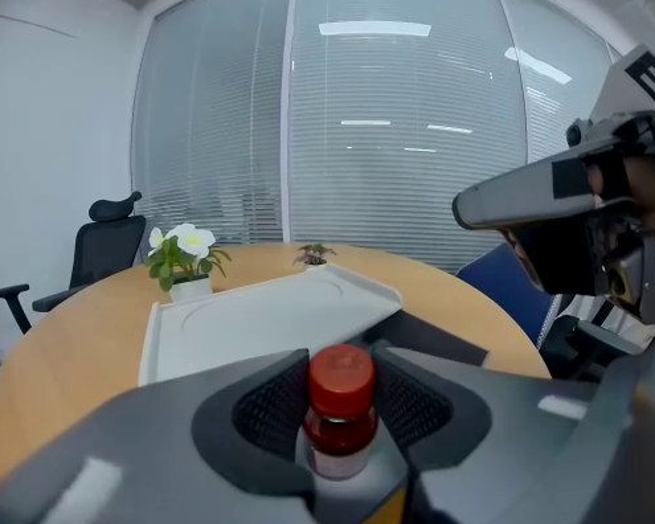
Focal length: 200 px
Relative to the camera, the spot at (459, 201) sits at a depth of 4.3 inches.
The bottle at (342, 409) sits 3.3 inches from the camera.
The spot at (383, 290) sits 9.2 inches from the camera.
The distance from the camera to the spot at (384, 282) comes out to 18.0 inches.
Between the bottle at (342, 409) and the spot at (367, 168), the distance is 32.5 inches.
From the lens, the spot at (311, 155) is about 30.5 inches away.
